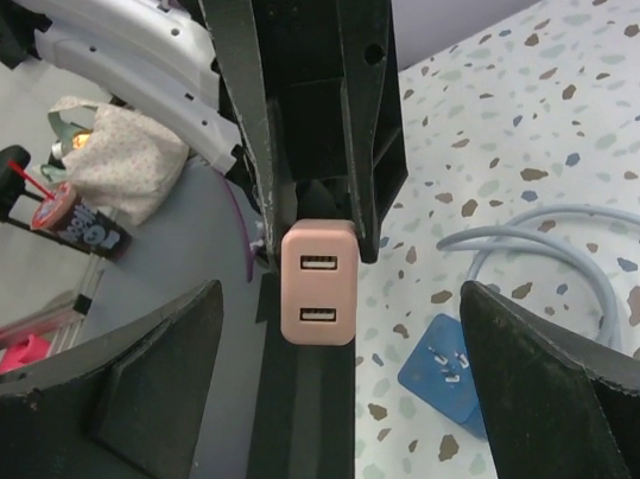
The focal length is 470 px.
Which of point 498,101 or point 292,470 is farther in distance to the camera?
point 498,101

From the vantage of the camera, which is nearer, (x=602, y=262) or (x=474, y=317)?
(x=474, y=317)

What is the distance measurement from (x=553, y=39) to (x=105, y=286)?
2.498 feet

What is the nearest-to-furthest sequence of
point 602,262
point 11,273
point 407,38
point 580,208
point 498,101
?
point 602,262 < point 580,208 < point 498,101 < point 407,38 < point 11,273

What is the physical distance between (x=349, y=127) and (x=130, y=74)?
30.9 centimetres

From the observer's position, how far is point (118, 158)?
0.80 metres

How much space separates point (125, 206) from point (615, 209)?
74.5 cm

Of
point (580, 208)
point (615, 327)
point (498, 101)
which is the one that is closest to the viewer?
point (615, 327)

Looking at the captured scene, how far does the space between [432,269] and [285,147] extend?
0.26m

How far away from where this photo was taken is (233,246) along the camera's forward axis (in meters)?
0.65

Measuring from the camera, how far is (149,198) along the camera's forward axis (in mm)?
830

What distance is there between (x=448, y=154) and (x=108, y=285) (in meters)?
0.60

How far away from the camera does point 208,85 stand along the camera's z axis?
1.127 ft

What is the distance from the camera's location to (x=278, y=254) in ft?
0.56

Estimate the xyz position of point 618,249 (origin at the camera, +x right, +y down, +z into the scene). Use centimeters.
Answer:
(23.1, 0.8, 34.7)

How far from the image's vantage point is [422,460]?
349 millimetres

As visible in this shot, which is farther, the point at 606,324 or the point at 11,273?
the point at 11,273

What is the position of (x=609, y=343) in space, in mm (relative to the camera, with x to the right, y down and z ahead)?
(203, 73, 315)

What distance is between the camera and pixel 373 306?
1.501ft

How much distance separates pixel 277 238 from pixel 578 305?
0.28 meters

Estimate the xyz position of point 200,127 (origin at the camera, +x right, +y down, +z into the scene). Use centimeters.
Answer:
(-10.9, -10.3, 43.2)

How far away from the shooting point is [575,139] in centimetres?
42.5

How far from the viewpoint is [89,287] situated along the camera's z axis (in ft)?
2.73
